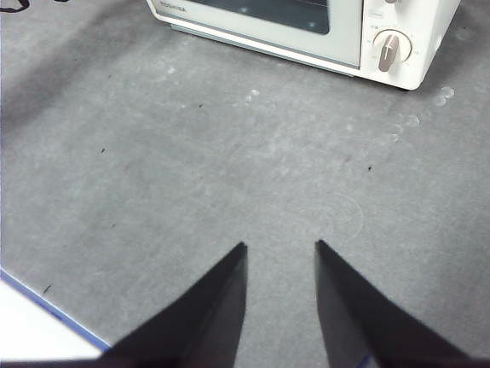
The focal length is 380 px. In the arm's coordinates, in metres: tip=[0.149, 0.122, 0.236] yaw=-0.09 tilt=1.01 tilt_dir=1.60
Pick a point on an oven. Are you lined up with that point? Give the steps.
Oven: at (341, 9)
Spot straight below the gripper: (331, 365)
Gap right in the image ≈ 0.038 m
Gap up in the image ≈ 0.285 m
Image right, in the arm's axes = (cos(yaw), sin(yaw)) = (cos(-0.09), sin(-0.09)) = (0.996, -0.090)
Image up, in the arm's axes = (-sin(yaw), cos(yaw)) = (0.090, 0.996)
Move = gap right × image right + gap up × image up = 0.038 × (0.996, -0.090) + 0.285 × (0.090, 0.996) = (0.063, 0.280) m
Target = tip + move = (0.149, 0.122) + (0.063, 0.280) = (0.212, 0.402) m
Length of the move = √(0.063² + 0.280²) = 0.287 m
Lined up (within 0.02 m)? 0.287 ≥ 0.02, so no
